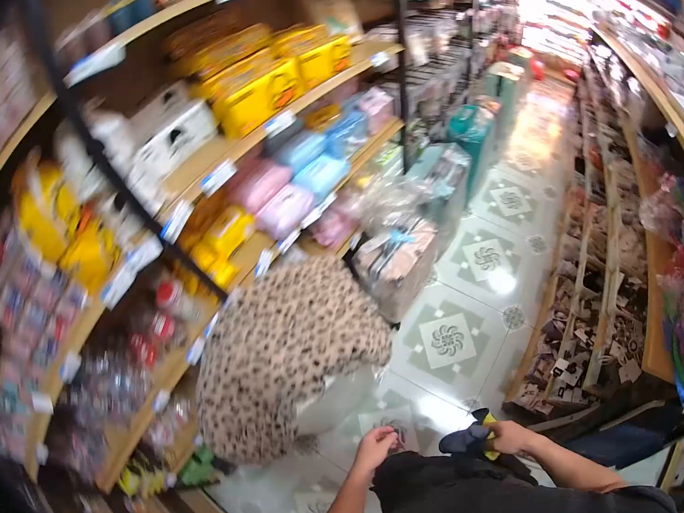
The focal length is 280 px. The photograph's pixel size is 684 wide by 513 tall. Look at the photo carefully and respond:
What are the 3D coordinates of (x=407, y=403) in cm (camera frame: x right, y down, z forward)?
(30.0, 72.4, 122.4)

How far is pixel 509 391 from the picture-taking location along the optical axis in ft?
3.632

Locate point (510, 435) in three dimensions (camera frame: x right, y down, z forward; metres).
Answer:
(0.295, 0.339, 0.374)

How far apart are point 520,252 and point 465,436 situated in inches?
54.57

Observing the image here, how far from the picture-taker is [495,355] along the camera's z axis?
1.240m

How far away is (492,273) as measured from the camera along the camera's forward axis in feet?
4.776

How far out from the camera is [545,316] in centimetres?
119.5

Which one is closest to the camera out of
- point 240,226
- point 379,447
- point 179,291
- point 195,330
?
point 379,447

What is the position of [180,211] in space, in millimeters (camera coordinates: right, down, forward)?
(-325, -83, 496)

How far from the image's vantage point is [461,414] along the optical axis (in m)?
1.137

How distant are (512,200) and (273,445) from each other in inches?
76.62

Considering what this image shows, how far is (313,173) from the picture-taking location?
87.5 centimetres

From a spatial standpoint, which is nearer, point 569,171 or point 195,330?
point 195,330

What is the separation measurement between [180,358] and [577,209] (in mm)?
2031

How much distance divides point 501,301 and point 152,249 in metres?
1.572

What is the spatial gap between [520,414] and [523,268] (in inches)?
33.40

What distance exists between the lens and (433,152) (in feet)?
4.357

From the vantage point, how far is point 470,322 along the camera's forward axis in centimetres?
137.6

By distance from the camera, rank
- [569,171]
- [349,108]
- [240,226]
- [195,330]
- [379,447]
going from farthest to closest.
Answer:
[569,171]
[349,108]
[240,226]
[195,330]
[379,447]

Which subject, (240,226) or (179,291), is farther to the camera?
(240,226)

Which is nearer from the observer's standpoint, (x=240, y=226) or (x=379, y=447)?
(x=379, y=447)

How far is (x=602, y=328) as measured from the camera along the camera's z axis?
0.566 m

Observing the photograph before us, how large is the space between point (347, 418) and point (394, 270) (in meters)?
0.766
